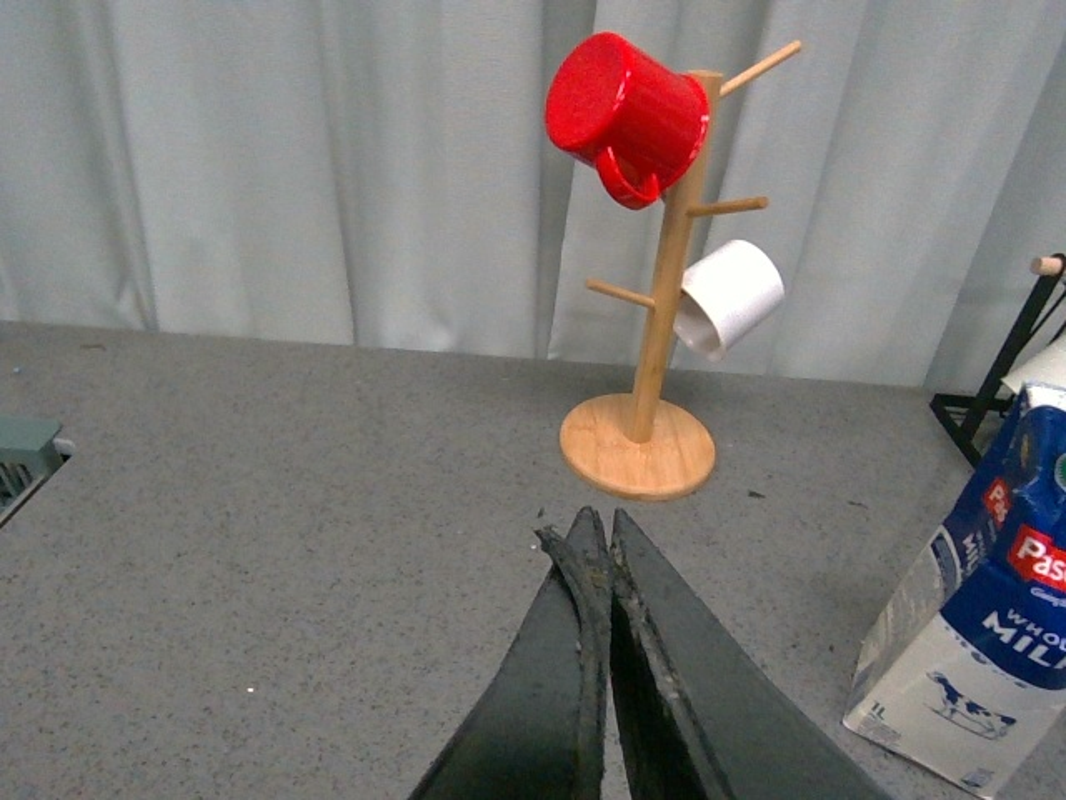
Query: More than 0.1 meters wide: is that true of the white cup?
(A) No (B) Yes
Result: A
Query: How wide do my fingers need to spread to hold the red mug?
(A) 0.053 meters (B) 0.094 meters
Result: B
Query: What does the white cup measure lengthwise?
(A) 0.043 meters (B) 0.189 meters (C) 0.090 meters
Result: C
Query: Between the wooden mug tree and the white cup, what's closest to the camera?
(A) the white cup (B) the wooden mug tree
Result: A
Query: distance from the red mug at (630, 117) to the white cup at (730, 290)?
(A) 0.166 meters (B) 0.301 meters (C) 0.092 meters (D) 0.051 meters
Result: A
